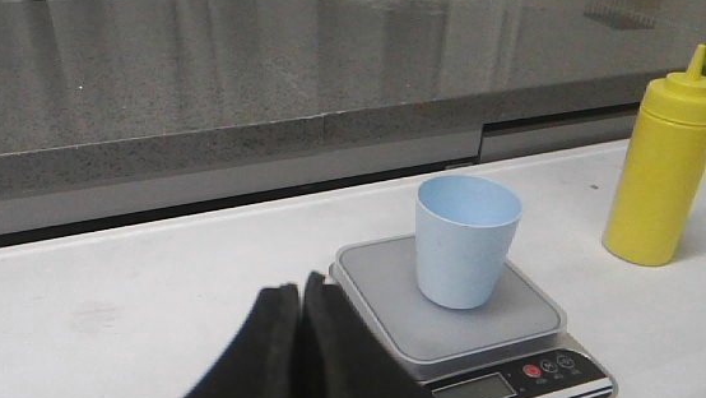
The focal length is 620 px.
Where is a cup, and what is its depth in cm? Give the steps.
Position in the image: (481, 216)
Opposite edges: (468, 175), (468, 308)
Size in pixels = 308 − 175 = 133 px
True size ≈ 10.1 cm
Distance = focal length × true size / size in pixels = 620 × 10.1 / 133 = 47.1 cm
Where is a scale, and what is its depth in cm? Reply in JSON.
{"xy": [504, 362], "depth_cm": 44.9}
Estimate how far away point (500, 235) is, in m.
0.434
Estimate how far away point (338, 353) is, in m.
0.091
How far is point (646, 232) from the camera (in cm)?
56.9
